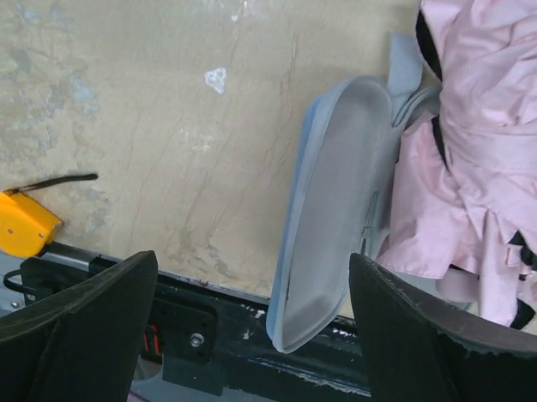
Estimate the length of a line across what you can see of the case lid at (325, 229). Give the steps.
Physical span ~ 21.2 cm
Edge pixels: (280, 351), (398, 34)
Apparent span = sqrt((398 - 280)**2 + (351 - 34)**2) = 338 px
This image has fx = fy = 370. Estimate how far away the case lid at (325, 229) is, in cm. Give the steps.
Distance = focal length * physical span / apparent span = 370 * 21.2 / 338 = 23.2 cm
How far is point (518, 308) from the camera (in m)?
0.206
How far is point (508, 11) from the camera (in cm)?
16.4
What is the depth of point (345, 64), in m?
0.243
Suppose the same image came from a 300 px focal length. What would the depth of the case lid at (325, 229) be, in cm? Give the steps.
Distance = focal length * physical span / apparent span = 300 * 21.2 / 338 = 18.8 cm
